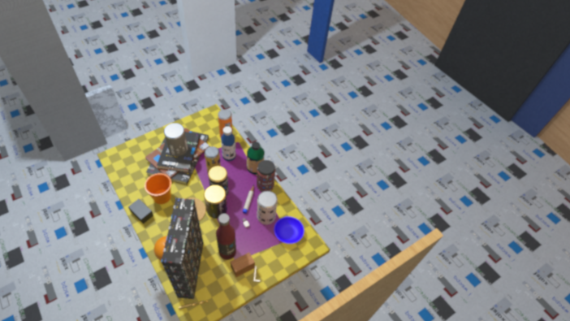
[request] Can you tell how far the cup at (159, 187) is from the camera (m)?
[reply] 1.44 m.
[request] depth from camera for pixel (64, 148)
(in m)
[reply] Around 2.46 m.
[request] Give an estimate of the distance between the can at (218, 177) and the cup at (159, 187). (in m)
[reply] Around 0.25 m, point to point.
[request] How far into the scene is the can at (218, 177), counting from the camera (m)?
[reply] The camera is 1.36 m from the can at (218, 177).
[request] Please report the distance between the lens and pixel (122, 212). (in m)
[reply] Its depth is about 2.35 m.
[request] Camera distance of pixel (214, 193) (m)?
[reply] Looks like 1.34 m.
[request] At what distance from the camera does pixel (479, 288) appear (m)?
[reply] About 2.25 m from the camera.
[request] Between pixel (64, 148) and pixel (464, 319), how far is it (m)?
[reply] Best guess: 2.51 m.
